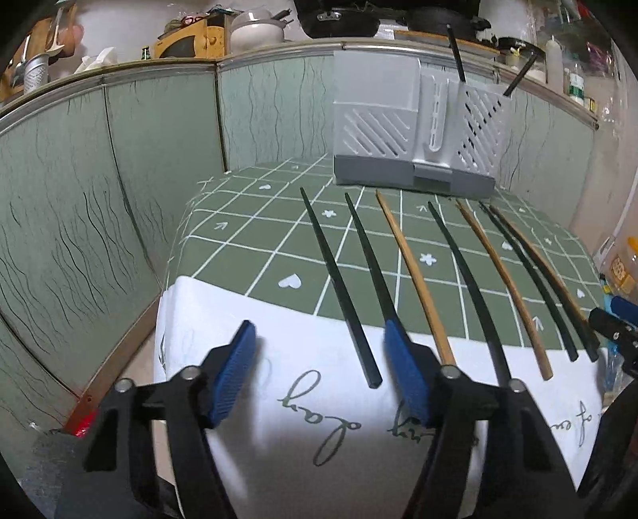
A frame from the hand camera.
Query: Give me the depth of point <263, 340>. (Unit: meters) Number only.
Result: 0.131
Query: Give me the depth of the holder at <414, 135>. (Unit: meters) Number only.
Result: 0.259
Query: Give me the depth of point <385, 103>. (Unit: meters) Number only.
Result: 0.248
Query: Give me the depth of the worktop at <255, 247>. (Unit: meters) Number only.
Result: 0.201
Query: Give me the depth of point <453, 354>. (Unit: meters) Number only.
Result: 0.118
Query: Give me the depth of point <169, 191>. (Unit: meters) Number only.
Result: 0.618
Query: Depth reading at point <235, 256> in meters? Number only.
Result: 0.192
